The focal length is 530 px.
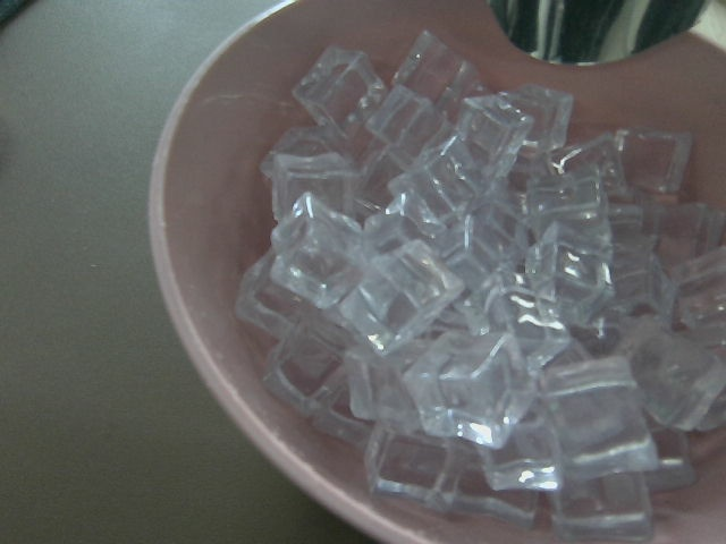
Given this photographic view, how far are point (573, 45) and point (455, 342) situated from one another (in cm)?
14.7

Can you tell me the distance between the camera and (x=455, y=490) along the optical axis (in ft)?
0.405

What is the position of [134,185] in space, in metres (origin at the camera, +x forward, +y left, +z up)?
(0.248, 0.108, 0.042)

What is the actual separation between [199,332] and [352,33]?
0.442 ft

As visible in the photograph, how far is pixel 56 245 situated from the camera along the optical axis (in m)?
0.227

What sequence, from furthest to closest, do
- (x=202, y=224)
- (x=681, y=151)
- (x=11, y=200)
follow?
(x=11, y=200)
(x=681, y=151)
(x=202, y=224)

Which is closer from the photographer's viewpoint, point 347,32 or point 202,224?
point 202,224

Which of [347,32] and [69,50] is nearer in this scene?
[347,32]

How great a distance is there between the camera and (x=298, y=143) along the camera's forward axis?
0.187 m

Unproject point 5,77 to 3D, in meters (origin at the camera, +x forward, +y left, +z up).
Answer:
(0.278, 0.190, 0.105)

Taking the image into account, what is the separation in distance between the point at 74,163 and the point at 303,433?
0.645 feet

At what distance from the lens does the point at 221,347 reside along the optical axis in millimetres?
124

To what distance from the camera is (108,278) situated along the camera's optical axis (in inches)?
8.71

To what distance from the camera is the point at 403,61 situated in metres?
0.207

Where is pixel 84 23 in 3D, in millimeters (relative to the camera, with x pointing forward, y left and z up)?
(307, 163, 147)

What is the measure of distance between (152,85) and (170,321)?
0.144m

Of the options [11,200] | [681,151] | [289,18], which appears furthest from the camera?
[11,200]

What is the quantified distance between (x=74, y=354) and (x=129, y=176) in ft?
0.298

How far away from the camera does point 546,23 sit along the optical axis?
0.674 ft

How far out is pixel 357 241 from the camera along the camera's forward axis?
0.142m

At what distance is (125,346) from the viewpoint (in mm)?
207

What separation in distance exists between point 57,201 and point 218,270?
0.437ft

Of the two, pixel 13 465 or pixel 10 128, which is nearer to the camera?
pixel 13 465
